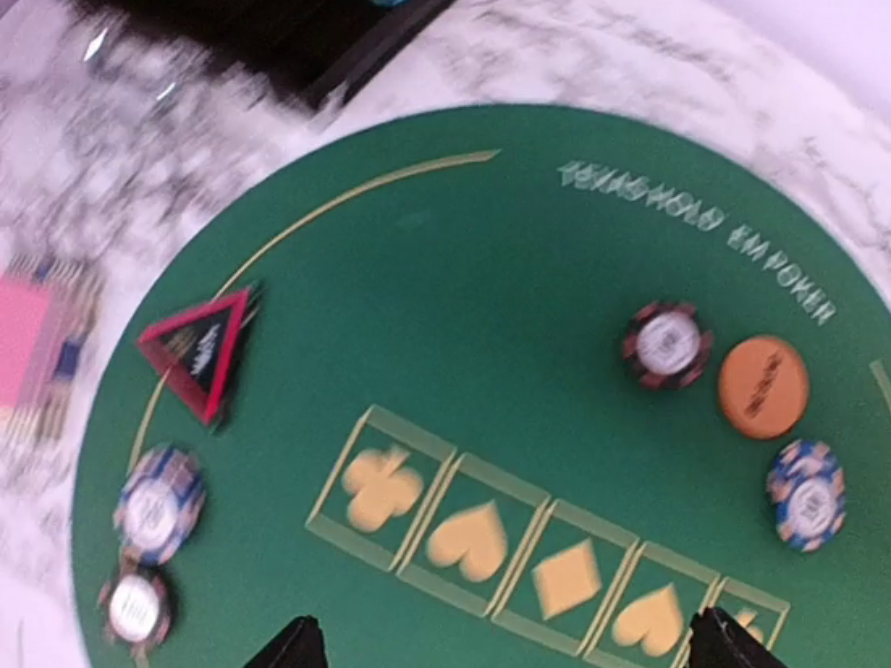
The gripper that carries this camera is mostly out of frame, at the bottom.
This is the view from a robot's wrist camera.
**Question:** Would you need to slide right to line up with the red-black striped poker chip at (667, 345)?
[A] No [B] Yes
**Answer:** B

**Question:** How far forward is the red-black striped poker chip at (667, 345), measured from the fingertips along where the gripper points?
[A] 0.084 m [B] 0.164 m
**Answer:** B

